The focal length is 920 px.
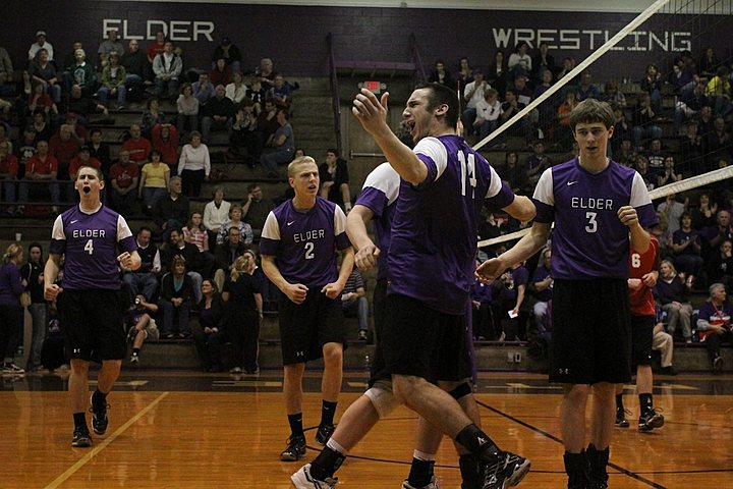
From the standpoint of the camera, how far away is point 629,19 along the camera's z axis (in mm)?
24344

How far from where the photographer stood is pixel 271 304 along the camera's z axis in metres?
16.1

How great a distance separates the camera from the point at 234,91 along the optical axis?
21391 mm

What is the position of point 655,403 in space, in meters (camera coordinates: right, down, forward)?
(3.19, 1.76, 10.22)

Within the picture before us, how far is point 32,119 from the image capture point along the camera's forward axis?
64.5 ft

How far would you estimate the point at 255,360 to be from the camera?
14.1 meters

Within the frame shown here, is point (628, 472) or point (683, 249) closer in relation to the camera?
point (628, 472)

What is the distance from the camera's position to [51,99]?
20.6m

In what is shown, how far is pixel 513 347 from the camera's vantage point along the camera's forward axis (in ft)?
49.1

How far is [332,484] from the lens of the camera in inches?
184

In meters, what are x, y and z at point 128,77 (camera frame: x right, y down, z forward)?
(-5.62, -3.94, 21.84)

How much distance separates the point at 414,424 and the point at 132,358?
7150 mm

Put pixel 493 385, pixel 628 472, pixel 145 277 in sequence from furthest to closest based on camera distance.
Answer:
pixel 145 277
pixel 493 385
pixel 628 472

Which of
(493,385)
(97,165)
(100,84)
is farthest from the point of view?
(100,84)

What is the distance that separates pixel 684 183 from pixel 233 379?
23.4 ft

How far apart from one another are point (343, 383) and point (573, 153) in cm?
595

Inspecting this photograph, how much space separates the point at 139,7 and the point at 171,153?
651 cm

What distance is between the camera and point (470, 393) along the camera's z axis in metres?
4.67

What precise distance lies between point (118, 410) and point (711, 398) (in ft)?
21.8

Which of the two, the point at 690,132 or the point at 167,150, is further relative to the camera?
the point at 167,150

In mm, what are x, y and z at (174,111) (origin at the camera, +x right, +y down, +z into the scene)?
(-4505, -3119, 21672)

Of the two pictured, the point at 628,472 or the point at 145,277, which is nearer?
the point at 628,472

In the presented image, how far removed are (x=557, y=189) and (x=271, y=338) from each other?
10882 mm
